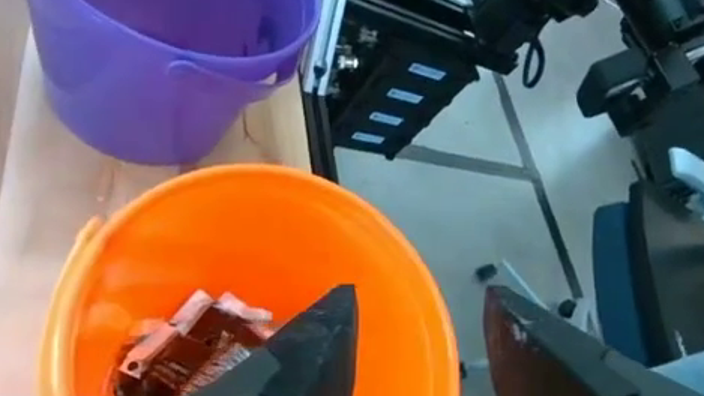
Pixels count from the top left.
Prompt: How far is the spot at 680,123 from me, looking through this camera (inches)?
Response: around 107.7 in

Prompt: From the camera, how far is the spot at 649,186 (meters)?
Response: around 1.248 m

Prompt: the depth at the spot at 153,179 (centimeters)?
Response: around 30.8 cm

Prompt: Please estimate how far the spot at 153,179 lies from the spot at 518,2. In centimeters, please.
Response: around 41.9 cm

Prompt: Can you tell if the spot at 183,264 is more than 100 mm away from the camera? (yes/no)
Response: yes

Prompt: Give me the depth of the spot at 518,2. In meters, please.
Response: around 0.522 m

